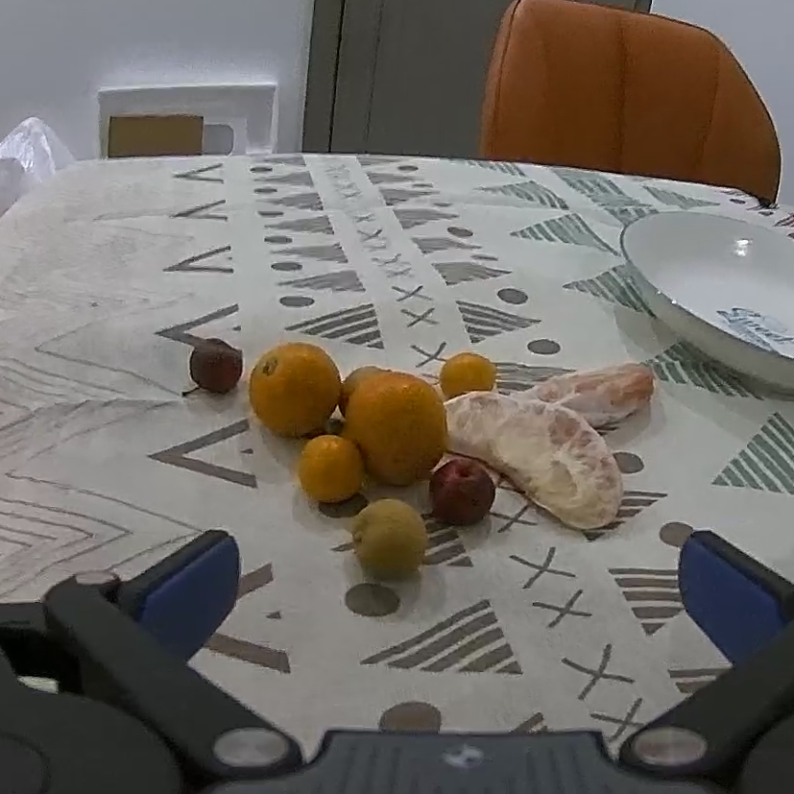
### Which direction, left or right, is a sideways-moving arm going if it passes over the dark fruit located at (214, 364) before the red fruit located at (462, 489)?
Right

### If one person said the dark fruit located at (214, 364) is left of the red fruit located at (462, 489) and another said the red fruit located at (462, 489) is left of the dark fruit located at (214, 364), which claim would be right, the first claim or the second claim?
The first claim

